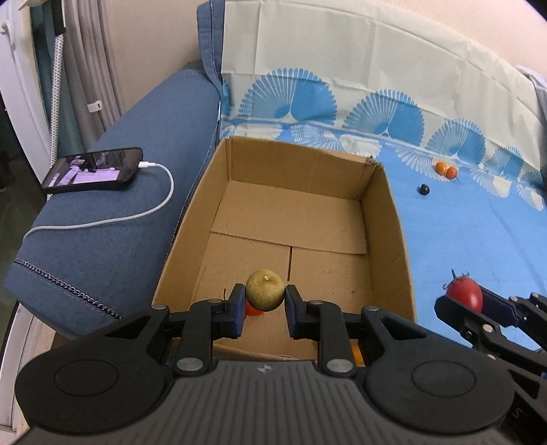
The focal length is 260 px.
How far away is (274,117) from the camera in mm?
674

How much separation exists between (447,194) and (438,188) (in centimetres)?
3.2

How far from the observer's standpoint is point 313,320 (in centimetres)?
9.8

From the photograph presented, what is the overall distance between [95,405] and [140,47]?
103.2 centimetres

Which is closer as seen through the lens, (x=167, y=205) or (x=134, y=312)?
(x=134, y=312)

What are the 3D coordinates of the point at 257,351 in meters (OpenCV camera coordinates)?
(-0.020, 0.166, 0.297)

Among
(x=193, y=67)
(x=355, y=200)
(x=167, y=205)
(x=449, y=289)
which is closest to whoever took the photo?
(x=449, y=289)

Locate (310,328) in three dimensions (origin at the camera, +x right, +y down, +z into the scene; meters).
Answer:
(0.015, 0.043, 0.097)

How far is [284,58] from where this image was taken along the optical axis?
0.569 metres

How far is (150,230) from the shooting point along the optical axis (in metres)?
0.301

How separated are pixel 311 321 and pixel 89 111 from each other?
2.777 feet

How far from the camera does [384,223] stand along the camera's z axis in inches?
14.61

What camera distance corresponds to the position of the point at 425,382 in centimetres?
4.7

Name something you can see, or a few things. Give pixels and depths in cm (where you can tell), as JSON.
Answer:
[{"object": "blue patterned sheet", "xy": [479, 233], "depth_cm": 49.7}, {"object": "yellow-green round fruit", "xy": [265, 289], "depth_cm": 13.4}, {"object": "white charging cable", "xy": [150, 212]}, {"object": "phone", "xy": [94, 169], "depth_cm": 27.9}, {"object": "open cardboard box", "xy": [386, 212], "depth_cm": 36.9}, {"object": "dark round fruit", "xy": [424, 189], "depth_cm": 55.6}]

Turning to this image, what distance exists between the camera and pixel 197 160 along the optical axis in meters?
0.455

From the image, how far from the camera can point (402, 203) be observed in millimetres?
539

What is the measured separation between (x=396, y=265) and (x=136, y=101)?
3.426 ft

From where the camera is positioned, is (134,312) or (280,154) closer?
(134,312)
